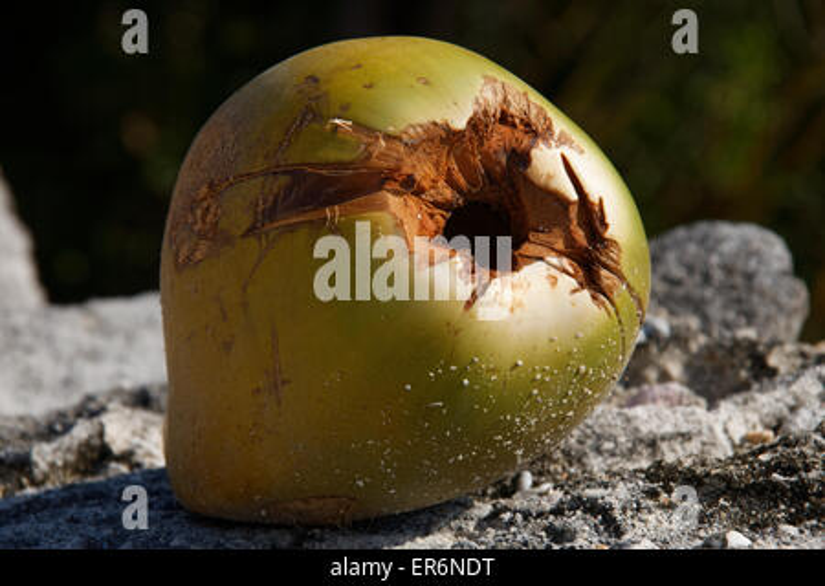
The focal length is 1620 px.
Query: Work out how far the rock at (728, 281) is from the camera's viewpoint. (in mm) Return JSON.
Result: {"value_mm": 801}
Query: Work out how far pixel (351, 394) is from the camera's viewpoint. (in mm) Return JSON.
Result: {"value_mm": 484}
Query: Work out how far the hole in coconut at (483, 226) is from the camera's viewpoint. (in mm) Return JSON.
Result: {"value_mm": 521}
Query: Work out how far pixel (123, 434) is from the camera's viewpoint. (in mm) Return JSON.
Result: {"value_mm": 647}
